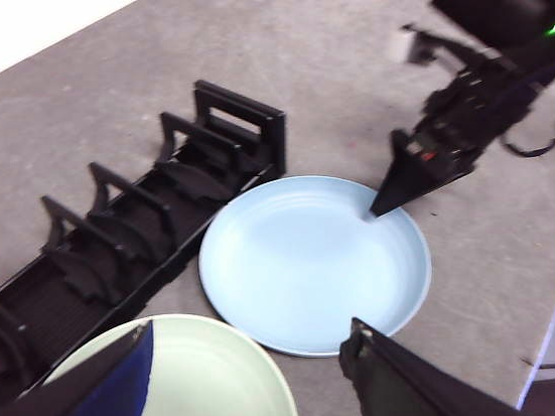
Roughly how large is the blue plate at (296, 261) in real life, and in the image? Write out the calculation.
Actual size ~ 20.4 cm
Opposite edges: (199, 266), (430, 266)
Size in the image = 430 - 199 = 231 px
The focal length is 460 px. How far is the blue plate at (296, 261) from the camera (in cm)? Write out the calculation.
Depth = focal length * actual size / size in the image = 460 * 20.4 / 231 = 40.6 cm
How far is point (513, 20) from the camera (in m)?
0.32
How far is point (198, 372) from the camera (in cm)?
37.2
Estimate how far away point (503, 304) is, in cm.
38.8
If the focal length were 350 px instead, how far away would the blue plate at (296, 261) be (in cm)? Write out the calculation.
Depth = focal length * actual size / size in the image = 350 * 20.4 / 231 = 30.9 cm
